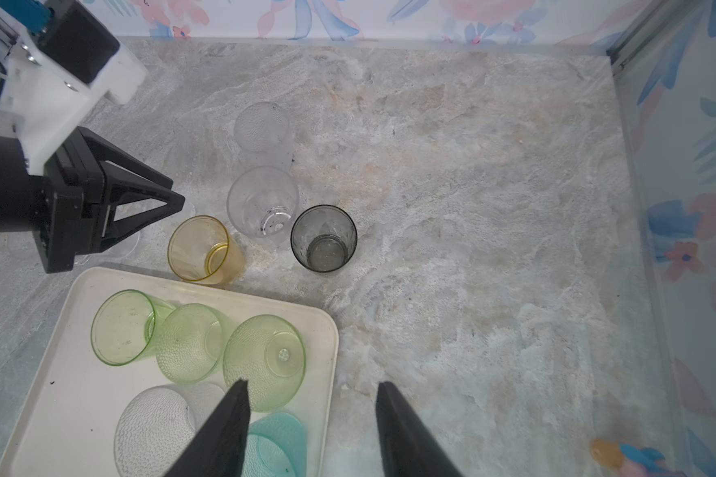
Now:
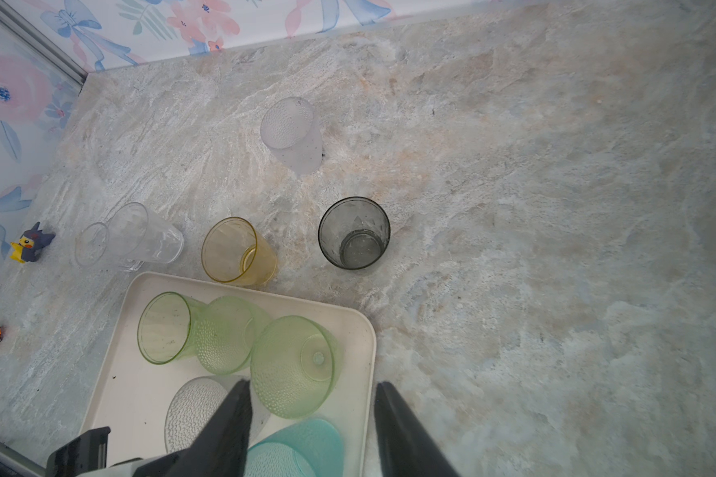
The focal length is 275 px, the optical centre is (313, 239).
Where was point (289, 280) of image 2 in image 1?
[256, 280]
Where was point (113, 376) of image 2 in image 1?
[52, 381]
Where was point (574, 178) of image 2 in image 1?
[501, 202]
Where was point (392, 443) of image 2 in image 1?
on the gripper
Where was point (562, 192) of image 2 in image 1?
[492, 213]
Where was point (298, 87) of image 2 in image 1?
[269, 90]
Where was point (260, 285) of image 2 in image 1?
[225, 284]
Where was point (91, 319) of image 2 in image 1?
[22, 318]
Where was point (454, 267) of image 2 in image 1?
[407, 272]
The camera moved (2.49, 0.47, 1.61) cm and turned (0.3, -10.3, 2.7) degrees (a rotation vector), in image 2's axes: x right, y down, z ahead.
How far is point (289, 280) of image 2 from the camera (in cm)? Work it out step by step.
Same point in image 1: (256, 280)
Lens distortion: small
With the camera's turn undone = (256, 280) rotated by (-0.3, 10.3, -2.7) degrees = (308, 282)
Parallax in x = 308 - 289 = 19 px
Pixels from centre = 308 - 313 = -5 px
Depth = (focal length × move right - pixels from centre × move ahead) / parallax = (275 × 2.49 - (-5) × 1.61) / 19 = (684.75 - (-8.05)) / 19 = 692.8 / 19 = 36.5 cm
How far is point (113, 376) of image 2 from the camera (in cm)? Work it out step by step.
Same point in image 1: (52, 381)
Lens distortion: small, but non-square pixels can throw off triangulation
Depth ≈ 40.1 cm
